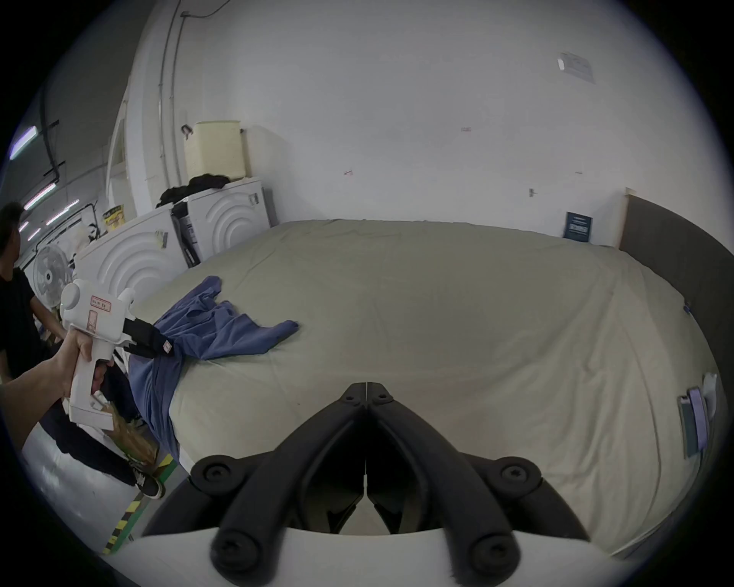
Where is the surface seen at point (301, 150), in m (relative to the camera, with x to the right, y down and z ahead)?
(-0.413, -0.897, 1.127)

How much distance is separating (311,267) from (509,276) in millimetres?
533

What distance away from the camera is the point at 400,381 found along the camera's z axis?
0.269m

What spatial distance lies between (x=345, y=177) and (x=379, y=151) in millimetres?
253

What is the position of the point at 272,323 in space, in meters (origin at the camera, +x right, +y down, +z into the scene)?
(-0.188, 0.058, 0.403)

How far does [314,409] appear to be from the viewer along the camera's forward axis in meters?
0.243

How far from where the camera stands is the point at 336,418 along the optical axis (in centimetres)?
7.6

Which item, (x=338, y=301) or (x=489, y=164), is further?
(x=489, y=164)

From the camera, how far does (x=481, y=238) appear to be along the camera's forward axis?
28.16 inches

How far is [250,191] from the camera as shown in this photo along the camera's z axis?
3.739 feet

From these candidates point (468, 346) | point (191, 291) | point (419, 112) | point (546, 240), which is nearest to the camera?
point (468, 346)

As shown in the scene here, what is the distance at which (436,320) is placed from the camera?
0.365 m

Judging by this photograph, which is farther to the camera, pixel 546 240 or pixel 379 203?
pixel 379 203

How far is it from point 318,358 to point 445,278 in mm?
335

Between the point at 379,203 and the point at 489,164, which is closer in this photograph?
the point at 489,164

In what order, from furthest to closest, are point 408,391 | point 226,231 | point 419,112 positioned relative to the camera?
point 226,231
point 419,112
point 408,391

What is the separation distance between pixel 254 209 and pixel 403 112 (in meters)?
1.042

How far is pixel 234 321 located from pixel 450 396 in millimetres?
384

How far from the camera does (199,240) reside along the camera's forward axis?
90.2 centimetres

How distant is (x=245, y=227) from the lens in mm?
1165

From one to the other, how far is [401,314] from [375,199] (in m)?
0.933

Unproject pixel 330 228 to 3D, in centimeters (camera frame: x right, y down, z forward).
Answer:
(-17.2, -30.6, 98.3)

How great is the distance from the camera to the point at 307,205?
4.322ft
